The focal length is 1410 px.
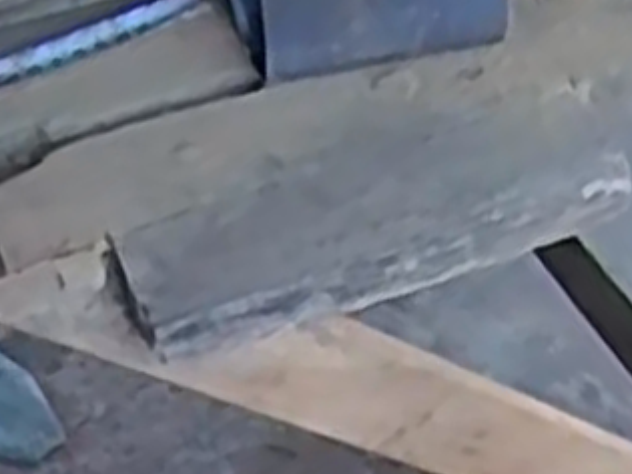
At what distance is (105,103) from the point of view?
0.571 metres

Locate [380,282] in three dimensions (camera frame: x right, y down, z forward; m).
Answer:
(0.023, 0.016, 0.508)

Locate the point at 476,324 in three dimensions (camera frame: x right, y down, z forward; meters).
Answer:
(0.154, 0.084, 1.357)

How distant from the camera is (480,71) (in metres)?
0.573

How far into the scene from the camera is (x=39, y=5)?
0.528 m

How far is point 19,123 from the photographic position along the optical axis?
22.53 inches

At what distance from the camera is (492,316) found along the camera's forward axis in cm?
135.1

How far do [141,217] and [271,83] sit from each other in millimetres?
86

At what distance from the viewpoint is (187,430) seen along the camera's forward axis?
123.4cm

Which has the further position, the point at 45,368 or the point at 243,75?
the point at 45,368

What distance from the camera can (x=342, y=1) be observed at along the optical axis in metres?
0.559

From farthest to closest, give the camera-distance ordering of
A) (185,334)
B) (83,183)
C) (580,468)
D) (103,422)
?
(103,422) → (580,468) → (83,183) → (185,334)

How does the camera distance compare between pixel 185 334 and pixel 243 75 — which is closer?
pixel 185 334

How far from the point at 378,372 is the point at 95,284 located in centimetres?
14.5

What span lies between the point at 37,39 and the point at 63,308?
0.469 ft

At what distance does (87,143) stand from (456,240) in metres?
0.151

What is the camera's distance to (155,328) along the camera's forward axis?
0.484m

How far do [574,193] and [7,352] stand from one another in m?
0.911

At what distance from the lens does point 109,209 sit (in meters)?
0.521

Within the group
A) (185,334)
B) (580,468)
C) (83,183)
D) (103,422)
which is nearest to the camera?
(185,334)

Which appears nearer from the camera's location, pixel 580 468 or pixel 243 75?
pixel 243 75

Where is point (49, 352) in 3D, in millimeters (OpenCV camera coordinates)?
(-247, 106, 1327)
